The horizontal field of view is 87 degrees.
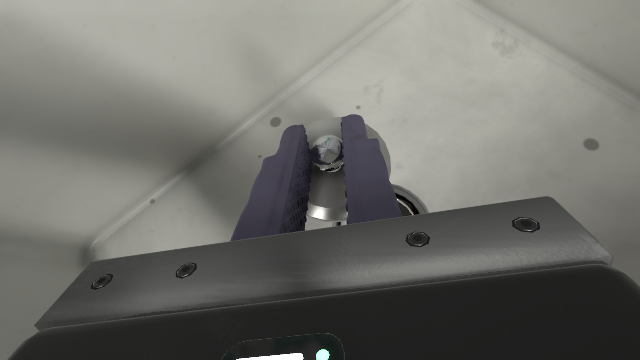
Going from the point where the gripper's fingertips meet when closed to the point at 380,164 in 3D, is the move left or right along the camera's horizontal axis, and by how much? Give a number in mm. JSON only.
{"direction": "right", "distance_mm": 18}

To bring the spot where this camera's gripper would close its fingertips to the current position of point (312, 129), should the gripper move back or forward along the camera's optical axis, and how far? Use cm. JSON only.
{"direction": "forward", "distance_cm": 2.5}

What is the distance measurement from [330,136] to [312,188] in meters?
0.03

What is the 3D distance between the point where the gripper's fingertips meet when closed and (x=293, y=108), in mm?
200

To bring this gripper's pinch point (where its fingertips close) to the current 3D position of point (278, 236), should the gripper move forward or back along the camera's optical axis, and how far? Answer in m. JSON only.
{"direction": "back", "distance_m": 0.106}

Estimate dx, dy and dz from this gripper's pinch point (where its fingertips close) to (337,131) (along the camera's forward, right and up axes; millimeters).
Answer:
(21, 7, 8)

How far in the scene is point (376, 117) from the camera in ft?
1.15

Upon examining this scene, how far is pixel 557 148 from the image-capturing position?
0.997 ft

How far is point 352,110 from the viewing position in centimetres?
35.8

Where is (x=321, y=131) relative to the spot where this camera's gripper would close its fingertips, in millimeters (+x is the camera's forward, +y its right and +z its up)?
(23, -3, 8)

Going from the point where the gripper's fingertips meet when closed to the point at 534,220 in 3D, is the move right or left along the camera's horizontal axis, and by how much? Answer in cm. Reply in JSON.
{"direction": "right", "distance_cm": 3.9}

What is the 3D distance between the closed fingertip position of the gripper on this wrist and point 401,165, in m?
0.16

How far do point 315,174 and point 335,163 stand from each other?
22mm

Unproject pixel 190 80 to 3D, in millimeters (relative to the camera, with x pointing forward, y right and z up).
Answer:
(299, -115, 89)

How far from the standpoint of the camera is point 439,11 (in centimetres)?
38.7

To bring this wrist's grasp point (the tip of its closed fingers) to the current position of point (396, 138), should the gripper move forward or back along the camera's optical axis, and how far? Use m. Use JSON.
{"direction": "forward", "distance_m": 0.152}

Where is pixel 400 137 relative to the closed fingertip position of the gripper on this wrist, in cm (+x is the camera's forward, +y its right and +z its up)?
(15.2, 7.7, 2.1)

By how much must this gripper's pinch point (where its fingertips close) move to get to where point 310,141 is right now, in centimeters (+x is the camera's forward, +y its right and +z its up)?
(2.2, -0.9, 0.2)

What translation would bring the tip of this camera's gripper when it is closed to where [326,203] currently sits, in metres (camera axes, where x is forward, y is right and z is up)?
(0.005, 0.000, -0.035)

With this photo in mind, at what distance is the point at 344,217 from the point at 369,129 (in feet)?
0.19
